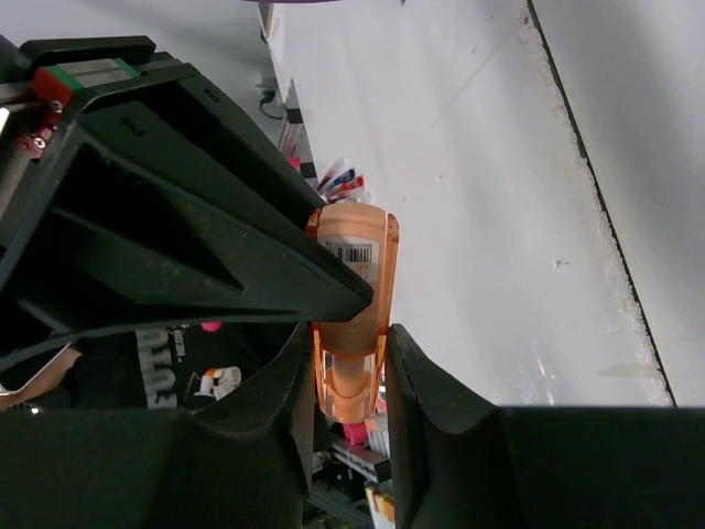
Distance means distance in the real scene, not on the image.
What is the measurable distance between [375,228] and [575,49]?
0.738 ft

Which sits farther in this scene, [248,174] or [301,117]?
[301,117]

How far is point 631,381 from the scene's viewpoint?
26.3 cm

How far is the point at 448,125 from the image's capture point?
385 millimetres

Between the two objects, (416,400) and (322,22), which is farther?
(322,22)

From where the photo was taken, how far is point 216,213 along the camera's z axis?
0.330 ft

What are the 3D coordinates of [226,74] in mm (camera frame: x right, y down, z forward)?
(-348, -506, 1115)

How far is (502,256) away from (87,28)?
1.046 m

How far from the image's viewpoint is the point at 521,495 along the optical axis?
1.46 inches

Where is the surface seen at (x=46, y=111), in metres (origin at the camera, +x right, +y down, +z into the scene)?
(-0.068, -0.034, 0.093)

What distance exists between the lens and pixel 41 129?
0.095 metres

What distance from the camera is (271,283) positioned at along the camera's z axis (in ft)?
0.377

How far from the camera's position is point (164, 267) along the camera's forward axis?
113mm

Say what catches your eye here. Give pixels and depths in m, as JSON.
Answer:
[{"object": "stick", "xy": [355, 332], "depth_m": 0.134}]

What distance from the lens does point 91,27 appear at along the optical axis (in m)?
0.931

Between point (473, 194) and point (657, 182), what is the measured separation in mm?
156

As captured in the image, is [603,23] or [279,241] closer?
[279,241]

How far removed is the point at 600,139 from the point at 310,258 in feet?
0.744
